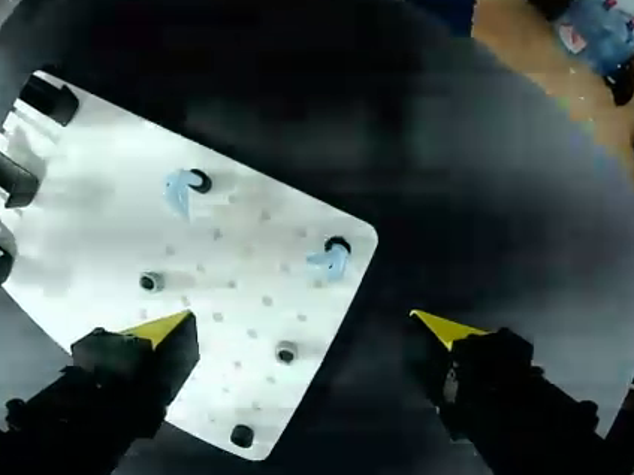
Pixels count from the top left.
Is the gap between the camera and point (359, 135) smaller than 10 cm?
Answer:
no
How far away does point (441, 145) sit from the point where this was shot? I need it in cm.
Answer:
It's 18.7 cm away.
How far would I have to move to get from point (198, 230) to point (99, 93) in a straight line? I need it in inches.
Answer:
I get 5.2 in.
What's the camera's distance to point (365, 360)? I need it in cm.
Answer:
Estimated at 17.2 cm.
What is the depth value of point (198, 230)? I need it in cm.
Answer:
It's about 16.2 cm away.
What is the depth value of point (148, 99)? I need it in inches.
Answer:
The depth is 6.8 in.
